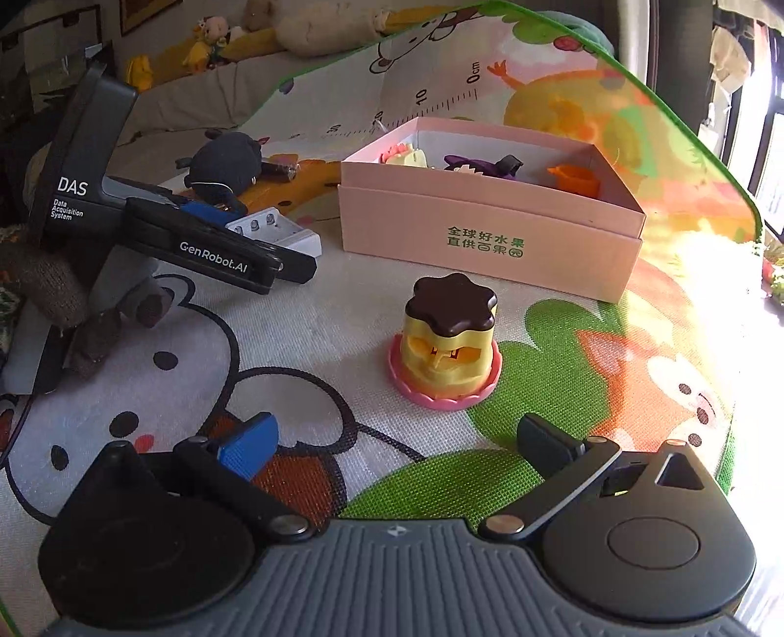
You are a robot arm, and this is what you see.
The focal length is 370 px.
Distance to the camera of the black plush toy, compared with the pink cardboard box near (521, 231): farther.
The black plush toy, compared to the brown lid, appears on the left side in the image.
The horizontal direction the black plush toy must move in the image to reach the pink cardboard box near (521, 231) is right.
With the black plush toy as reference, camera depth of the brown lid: closer.
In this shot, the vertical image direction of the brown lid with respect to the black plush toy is down.
